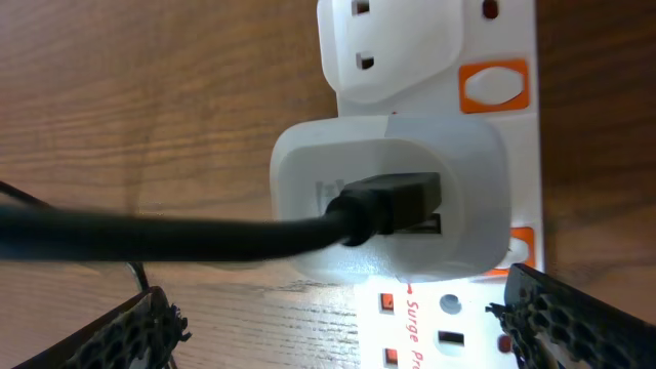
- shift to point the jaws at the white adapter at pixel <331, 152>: 0.002 m right, 0.041 m up.
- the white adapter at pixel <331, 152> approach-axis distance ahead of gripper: 0.013 m.
